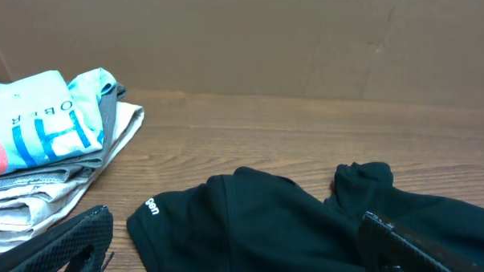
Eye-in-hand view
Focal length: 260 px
sideways alignment to the white logo:
Left: 93 mm.
the black cloth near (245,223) in-plane TCP correction:
Right: 7 mm, then down: 91 mm.
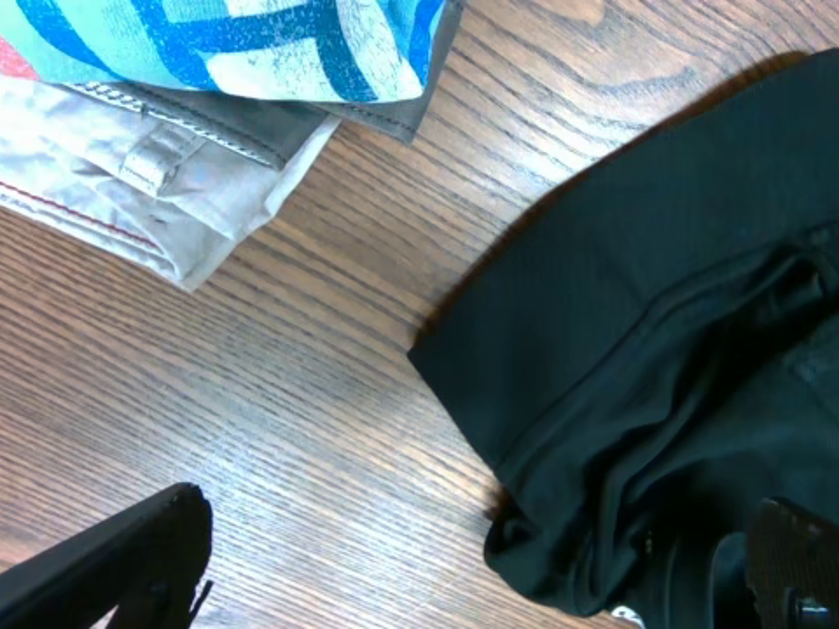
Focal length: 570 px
sideways alignment to the dark cloth near (719,346):
Right: 90 mm.
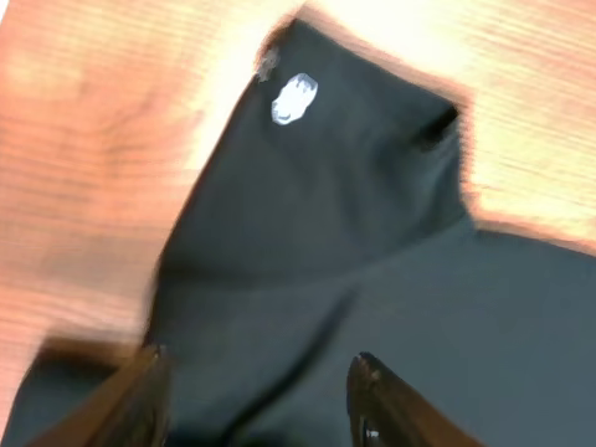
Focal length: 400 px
sideways alignment to the white logo:
Right: 22 mm.
